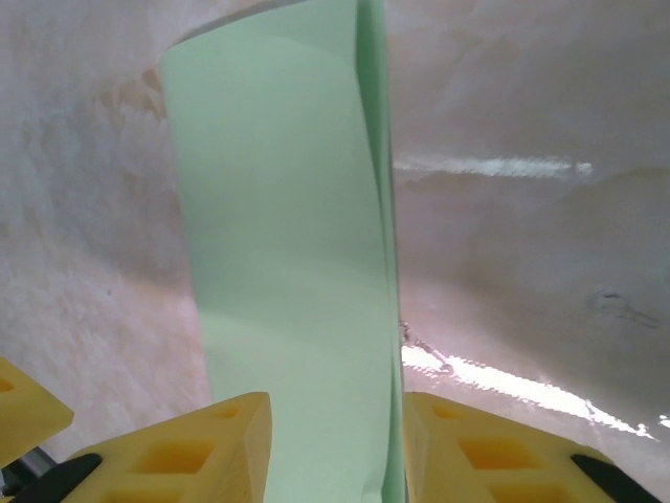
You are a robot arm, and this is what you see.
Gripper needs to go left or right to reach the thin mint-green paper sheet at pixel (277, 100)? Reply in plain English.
Horizontally, the thin mint-green paper sheet at pixel (277, 100) is offset from the gripper to the left.
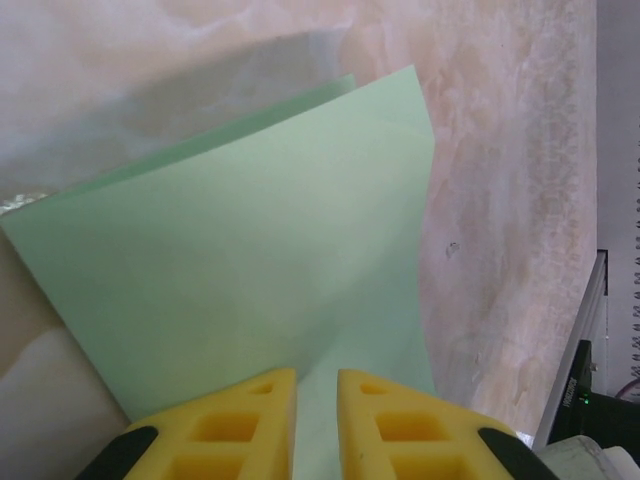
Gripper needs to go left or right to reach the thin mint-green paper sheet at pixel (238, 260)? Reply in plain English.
Horizontally, the thin mint-green paper sheet at pixel (238, 260) is offset from the gripper to the left.
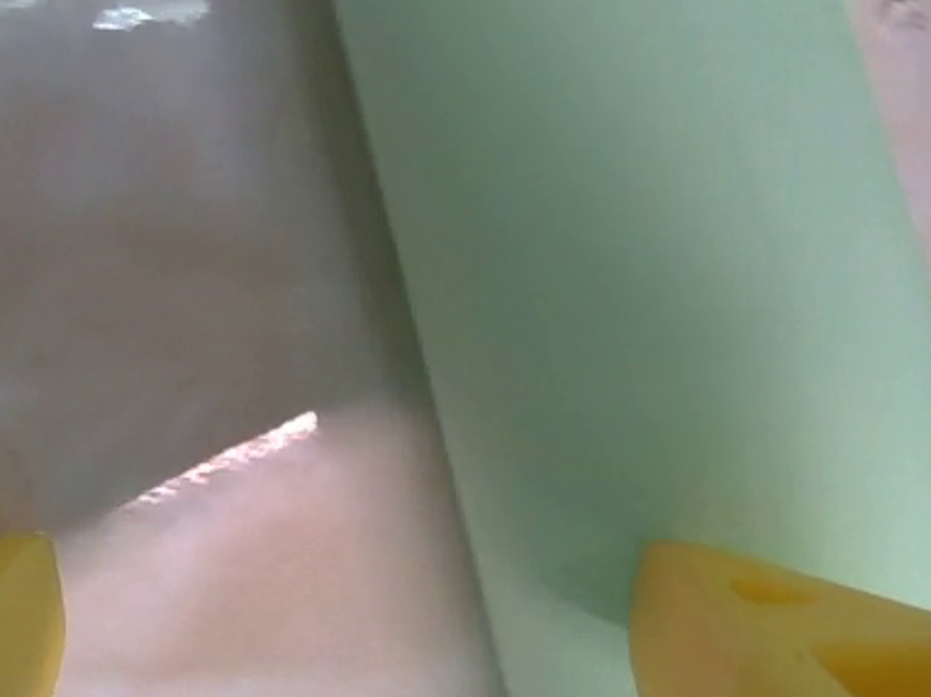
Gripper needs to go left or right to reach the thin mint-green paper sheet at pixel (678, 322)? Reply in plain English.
Horizontally, the thin mint-green paper sheet at pixel (678, 322) is offset from the gripper to the right.
